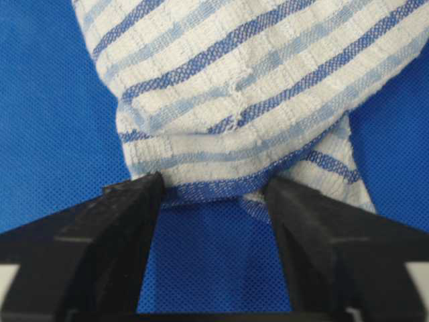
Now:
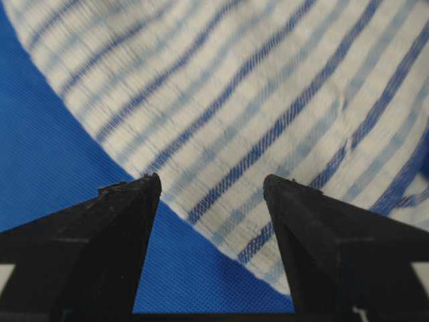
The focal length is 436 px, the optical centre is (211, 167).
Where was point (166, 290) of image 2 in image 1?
out of view
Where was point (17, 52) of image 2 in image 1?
out of view
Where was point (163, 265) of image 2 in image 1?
out of view
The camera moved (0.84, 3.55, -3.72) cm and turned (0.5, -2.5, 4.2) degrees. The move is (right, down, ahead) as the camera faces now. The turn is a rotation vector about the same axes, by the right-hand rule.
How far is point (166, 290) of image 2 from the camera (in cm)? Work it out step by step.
Match in image 1: out of view, so can't triangulate
Estimated depth: about 19.0 cm
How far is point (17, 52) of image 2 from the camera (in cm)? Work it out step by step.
Match in image 1: out of view, so can't triangulate
Estimated depth: about 21.8 cm
